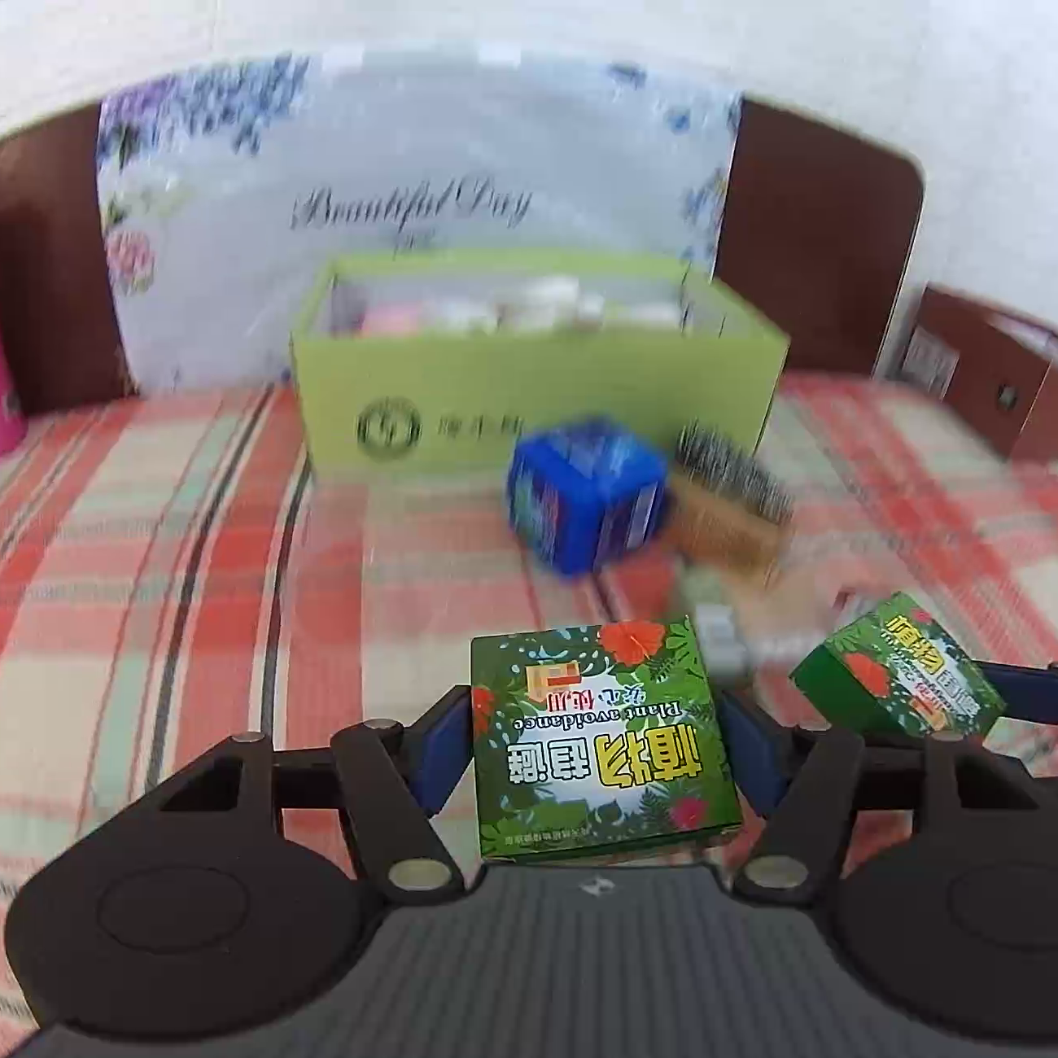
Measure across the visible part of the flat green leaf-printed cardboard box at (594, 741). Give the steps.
Actual span ≈ 5.5 cm
Edge pixels: (474, 753), (720, 729)
Span in the image = √((720 − 474)² + (753 − 729)²) = 247 px
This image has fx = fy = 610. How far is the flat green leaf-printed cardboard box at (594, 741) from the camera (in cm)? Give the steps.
Depth = focal length × actual span / span in the image = 610 × 5.5 / 247 = 13.6 cm
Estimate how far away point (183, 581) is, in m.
0.253
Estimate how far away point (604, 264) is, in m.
0.430
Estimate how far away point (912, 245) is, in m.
0.483
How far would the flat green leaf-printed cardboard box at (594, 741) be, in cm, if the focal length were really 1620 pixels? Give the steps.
Depth = focal length × actual span / span in the image = 1620 × 5.5 / 247 = 36.1 cm
